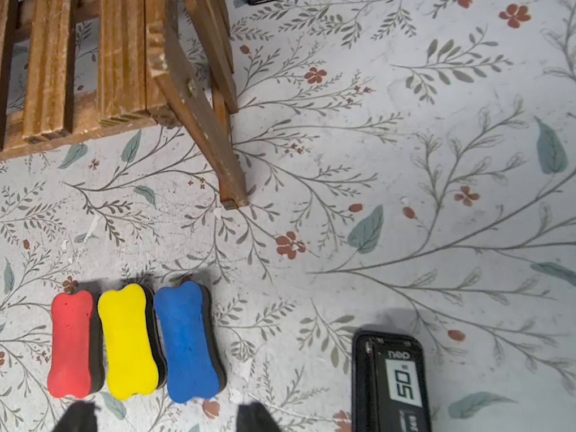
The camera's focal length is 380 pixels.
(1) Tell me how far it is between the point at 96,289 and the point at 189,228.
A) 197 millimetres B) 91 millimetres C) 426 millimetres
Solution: B)
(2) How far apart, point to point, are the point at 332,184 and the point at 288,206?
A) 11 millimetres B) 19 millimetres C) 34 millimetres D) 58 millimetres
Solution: C)
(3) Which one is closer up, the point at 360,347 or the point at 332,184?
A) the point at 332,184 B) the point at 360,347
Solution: B)
